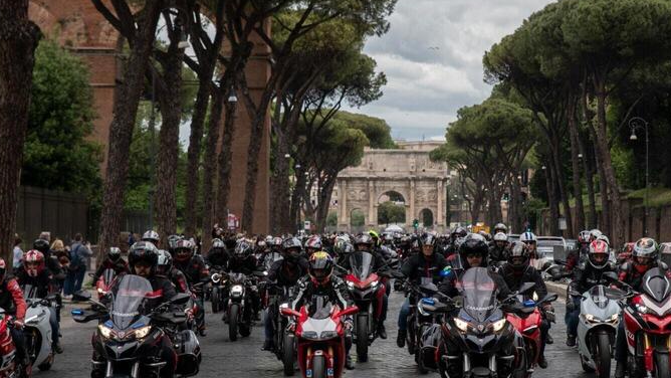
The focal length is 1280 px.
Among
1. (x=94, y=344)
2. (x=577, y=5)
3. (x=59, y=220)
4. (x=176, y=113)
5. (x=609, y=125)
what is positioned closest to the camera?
(x=94, y=344)

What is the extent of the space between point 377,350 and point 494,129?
60006 mm

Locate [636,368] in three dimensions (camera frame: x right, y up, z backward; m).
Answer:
(2.48, -1.48, -10.55)

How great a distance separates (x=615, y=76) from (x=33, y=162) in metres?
22.2

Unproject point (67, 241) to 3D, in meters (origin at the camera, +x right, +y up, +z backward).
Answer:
(-7.93, -1.56, -37.73)

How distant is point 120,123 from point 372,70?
36284 millimetres

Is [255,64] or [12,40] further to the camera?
[255,64]

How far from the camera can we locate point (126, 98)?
83.7 ft

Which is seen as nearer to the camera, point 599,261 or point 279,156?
point 599,261

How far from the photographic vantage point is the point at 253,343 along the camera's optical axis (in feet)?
54.9

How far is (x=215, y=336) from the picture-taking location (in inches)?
701

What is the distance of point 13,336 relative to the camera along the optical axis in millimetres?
11067

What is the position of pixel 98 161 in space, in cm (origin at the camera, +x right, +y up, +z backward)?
(-844, 99, -4544)

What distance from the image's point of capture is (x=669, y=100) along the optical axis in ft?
194

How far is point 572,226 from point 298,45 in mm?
25527

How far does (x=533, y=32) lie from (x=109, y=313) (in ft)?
141

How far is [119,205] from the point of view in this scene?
25.5 metres

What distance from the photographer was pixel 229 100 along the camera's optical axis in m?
40.6

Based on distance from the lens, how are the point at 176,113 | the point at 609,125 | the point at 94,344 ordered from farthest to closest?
the point at 609,125
the point at 176,113
the point at 94,344

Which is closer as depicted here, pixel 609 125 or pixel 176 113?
pixel 176 113

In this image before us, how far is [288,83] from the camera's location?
4754 centimetres

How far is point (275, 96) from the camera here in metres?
48.0

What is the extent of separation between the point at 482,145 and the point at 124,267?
63.6 meters
